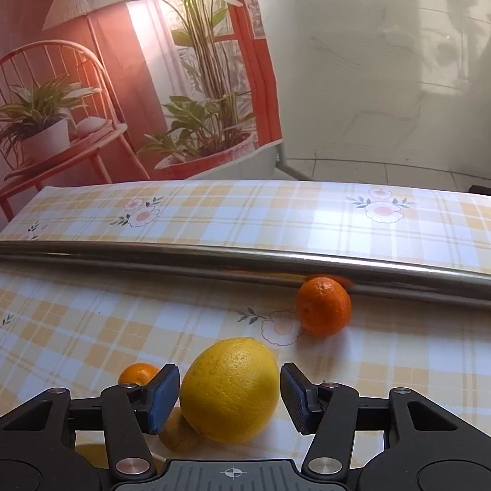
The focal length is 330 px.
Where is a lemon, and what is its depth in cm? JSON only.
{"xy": [232, 391], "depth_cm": 16.4}
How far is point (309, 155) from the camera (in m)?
1.26
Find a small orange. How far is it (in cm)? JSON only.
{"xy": [138, 374], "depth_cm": 19.5}
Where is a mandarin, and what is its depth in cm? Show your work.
Location: (324, 306)
Edge pixels: (324, 275), (324, 337)
Apparent size = 337 - 275 = 62 px
Actual size ≈ 4.2 cm
Distance = focal length · actual size / apparent size = 330 · 4.2 / 62 = 22.4 cm
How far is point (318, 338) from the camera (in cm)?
22.5
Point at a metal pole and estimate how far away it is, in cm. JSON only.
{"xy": [245, 261], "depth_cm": 25.3}
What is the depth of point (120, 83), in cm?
71.7
